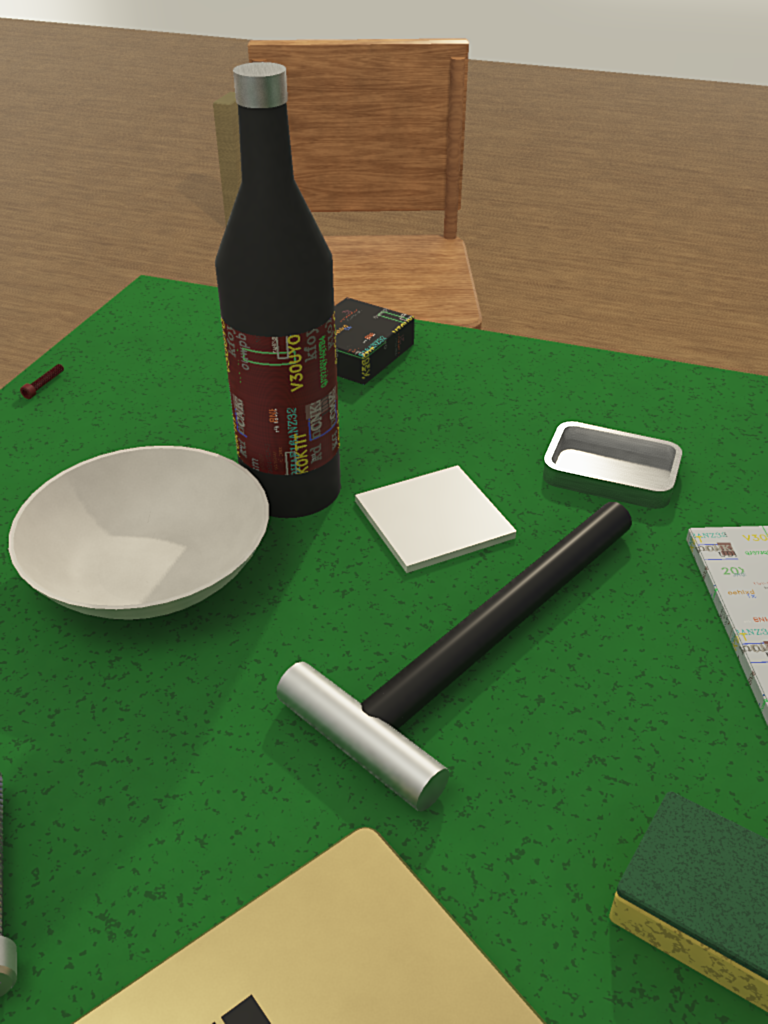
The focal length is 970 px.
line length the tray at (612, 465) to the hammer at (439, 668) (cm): 27.3
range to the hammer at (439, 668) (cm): 56.8
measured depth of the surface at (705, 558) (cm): 66.3
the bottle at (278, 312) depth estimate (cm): 60.8
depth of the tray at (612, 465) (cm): 75.9
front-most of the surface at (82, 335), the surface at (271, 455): surface at (271, 455)
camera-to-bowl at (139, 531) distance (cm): 69.5
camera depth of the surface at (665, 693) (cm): 58.4
